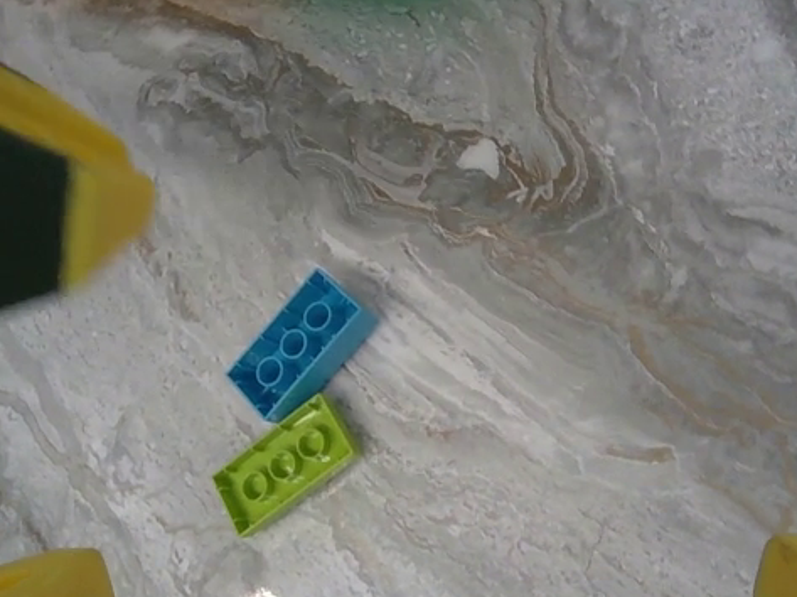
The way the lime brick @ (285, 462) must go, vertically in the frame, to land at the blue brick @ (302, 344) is up.
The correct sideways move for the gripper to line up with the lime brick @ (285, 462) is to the left.
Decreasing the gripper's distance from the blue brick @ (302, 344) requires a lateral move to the left.
